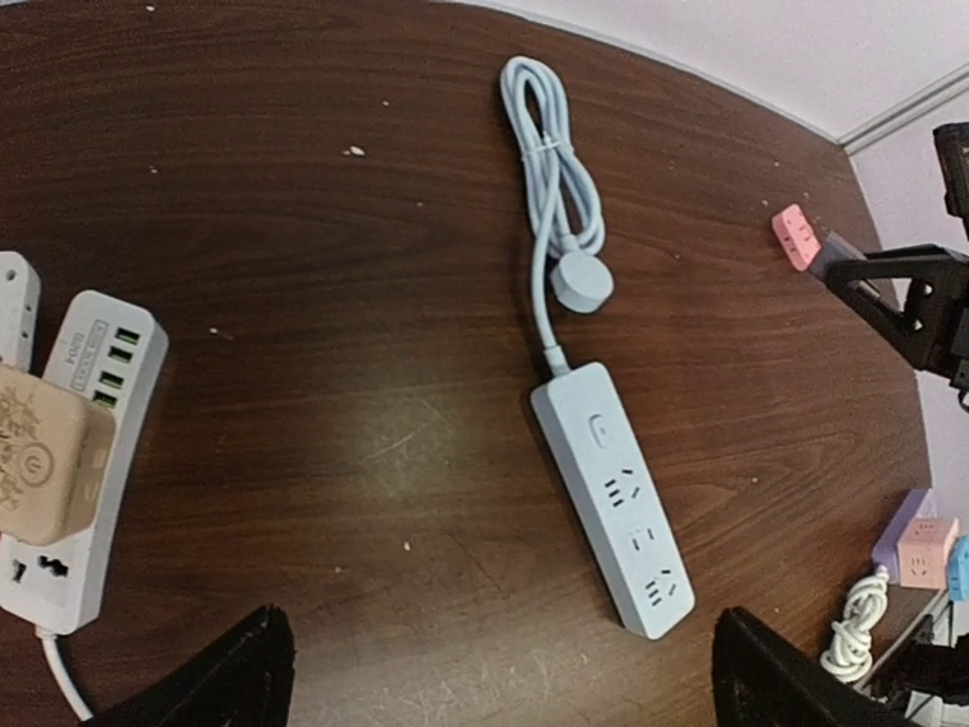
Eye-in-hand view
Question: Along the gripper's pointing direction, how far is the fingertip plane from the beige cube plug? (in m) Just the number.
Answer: 0.044

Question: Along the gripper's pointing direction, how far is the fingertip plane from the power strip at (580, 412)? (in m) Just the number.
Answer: 0.189

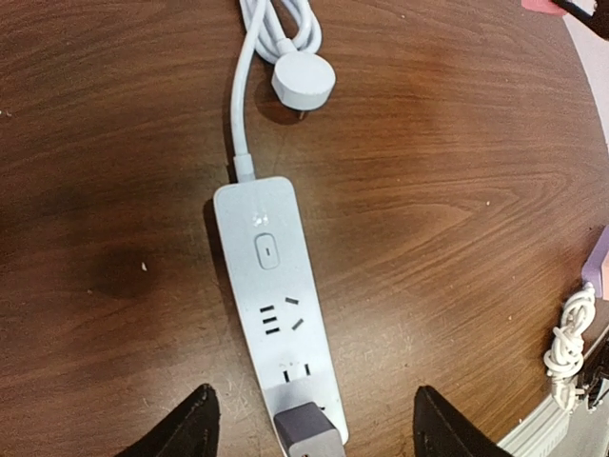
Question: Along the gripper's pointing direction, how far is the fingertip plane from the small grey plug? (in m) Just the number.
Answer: 0.023

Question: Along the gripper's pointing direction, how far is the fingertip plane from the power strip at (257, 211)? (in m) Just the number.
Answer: 0.092

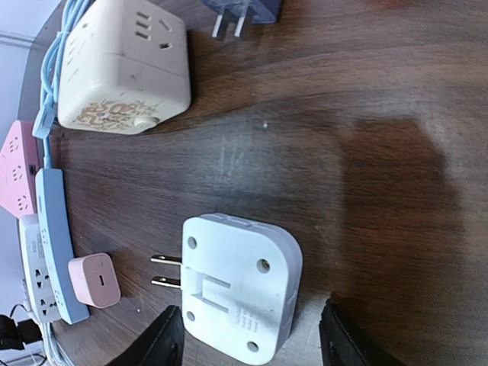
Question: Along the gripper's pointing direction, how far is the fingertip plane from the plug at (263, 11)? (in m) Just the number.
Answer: 0.053

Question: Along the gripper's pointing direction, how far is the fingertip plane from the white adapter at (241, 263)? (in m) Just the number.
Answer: 0.014

